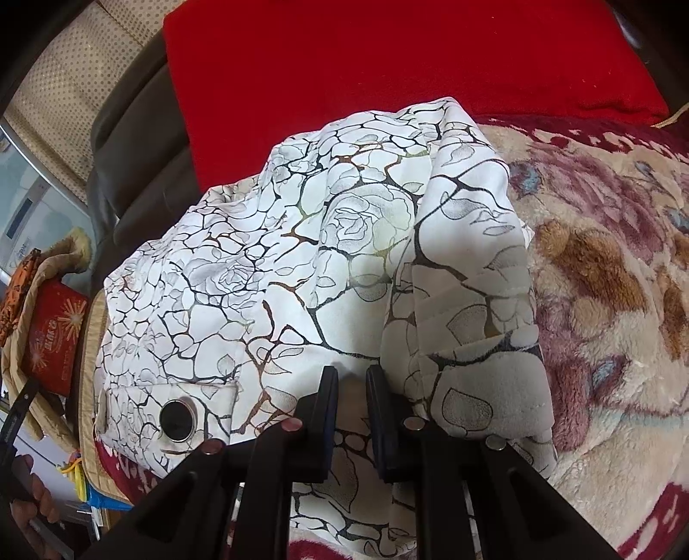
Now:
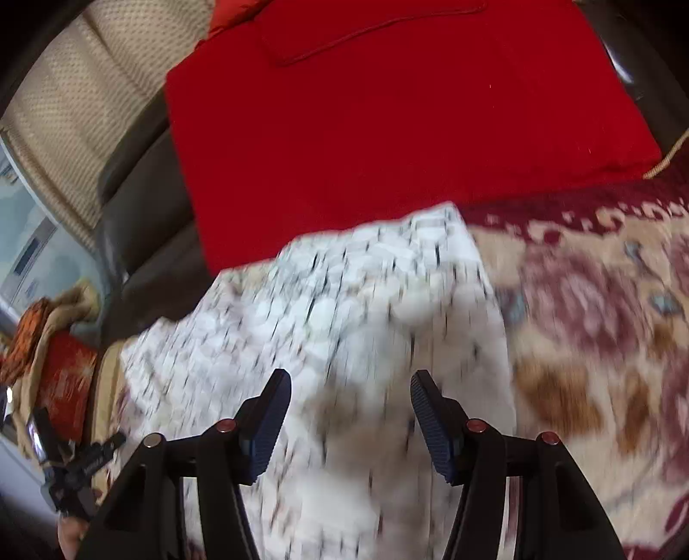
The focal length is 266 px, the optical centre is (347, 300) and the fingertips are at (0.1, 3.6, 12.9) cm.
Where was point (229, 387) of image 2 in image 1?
[207, 272]
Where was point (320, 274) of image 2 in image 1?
[311, 158]
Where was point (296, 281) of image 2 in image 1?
[286, 168]
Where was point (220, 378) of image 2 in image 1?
[199, 266]
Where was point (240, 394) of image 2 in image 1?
[218, 280]
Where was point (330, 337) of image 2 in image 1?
[322, 209]
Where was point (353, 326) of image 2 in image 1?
[346, 188]
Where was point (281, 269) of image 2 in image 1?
[271, 162]
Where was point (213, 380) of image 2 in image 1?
[191, 269]
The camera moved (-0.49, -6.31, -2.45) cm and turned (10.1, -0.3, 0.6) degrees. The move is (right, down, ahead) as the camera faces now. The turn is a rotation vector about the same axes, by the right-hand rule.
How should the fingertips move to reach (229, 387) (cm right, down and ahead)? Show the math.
Same point in image 1: (207, 272)
Lens distortion: too large to triangulate
Depth by eye ≈ 21.7 cm
Right of the camera ≈ -10.8 cm
Down from the camera ≈ 8.0 cm
Offset = (right, down, depth) - fingertips = (-10.8, 8.0, 21.7) - (0.1, 3.6, 12.9) = (-10.9, 4.4, 8.8) cm
Between the fingers? no
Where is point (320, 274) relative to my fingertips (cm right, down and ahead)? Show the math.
Same point in image 1: (311, 158)
Lens distortion: too large to triangulate
Depth by eye ≈ 24.7 cm
Right of the camera = (x - centre x) · depth / focal length = (320 - 347) · 24.7 / 266 = -2.5 cm
Down from the camera = (y - centre y) · depth / focal length = (274 - 300) · 24.7 / 266 = -2.4 cm
Offset = (right, down, depth) - fingertips = (-2.5, -2.4, 24.7) - (0.1, 3.6, 12.9) = (-2.6, -6.0, 11.8) cm
Between the fingers? no
